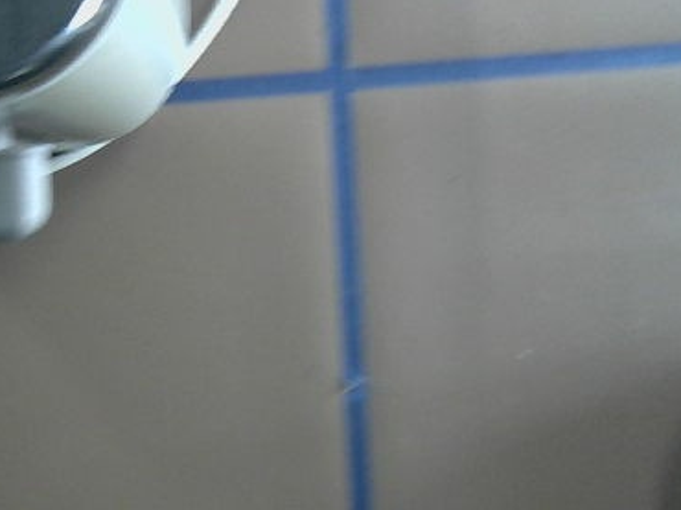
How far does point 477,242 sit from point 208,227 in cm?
11.9

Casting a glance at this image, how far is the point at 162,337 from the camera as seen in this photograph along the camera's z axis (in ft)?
1.230

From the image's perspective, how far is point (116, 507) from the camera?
0.378 meters

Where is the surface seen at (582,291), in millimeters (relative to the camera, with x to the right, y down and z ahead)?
(107, 16, 395)

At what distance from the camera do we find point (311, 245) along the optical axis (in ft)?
1.246

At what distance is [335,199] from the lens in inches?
14.95

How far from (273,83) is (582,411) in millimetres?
202

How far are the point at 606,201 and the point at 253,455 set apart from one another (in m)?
0.194

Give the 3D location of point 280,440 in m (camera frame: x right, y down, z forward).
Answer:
(-0.027, 0.083, 0.384)

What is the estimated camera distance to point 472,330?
0.390m

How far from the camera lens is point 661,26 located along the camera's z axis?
1.281 feet

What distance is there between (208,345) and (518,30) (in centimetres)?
19.4

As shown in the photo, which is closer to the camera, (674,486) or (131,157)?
(131,157)

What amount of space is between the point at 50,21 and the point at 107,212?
18.9cm

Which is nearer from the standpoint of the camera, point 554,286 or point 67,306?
point 67,306

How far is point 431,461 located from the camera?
0.392 metres

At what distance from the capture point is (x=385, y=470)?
1.280ft

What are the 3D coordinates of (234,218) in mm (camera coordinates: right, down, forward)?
(-47, -16, 375)

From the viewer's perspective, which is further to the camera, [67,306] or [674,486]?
[674,486]

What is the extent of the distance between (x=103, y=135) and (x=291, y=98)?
0.093 m

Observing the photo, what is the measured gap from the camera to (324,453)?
0.387 metres
